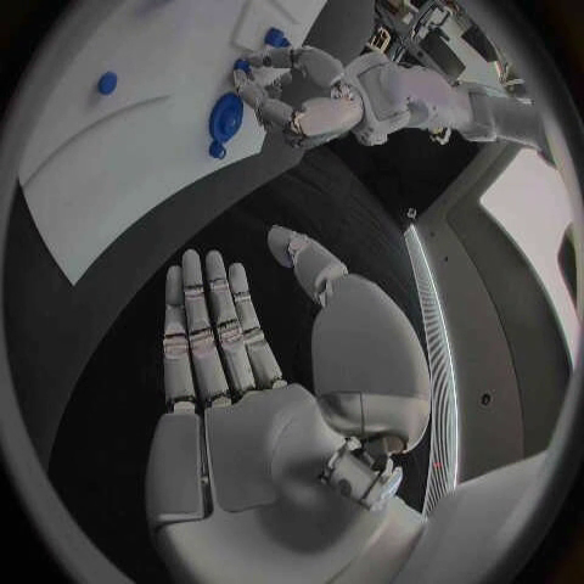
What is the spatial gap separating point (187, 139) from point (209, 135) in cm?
3.8

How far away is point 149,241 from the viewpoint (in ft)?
0.580

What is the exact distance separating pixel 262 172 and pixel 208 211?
0.692ft

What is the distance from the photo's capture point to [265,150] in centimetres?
34.9

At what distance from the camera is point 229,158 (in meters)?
0.240

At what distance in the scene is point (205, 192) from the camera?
0.809ft

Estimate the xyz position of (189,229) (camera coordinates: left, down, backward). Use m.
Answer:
(0.183, -0.092, -0.260)

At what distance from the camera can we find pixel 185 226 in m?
0.247

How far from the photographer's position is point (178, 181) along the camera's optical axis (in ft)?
0.551

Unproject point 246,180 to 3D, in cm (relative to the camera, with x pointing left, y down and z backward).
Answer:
(10.4, -22.1, -36.2)

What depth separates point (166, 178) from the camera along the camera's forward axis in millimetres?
146

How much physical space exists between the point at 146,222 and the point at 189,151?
91mm

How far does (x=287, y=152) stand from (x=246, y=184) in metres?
0.227

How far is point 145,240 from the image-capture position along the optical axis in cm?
16.9

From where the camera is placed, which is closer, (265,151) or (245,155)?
(245,155)

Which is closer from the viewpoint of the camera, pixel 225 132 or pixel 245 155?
pixel 225 132
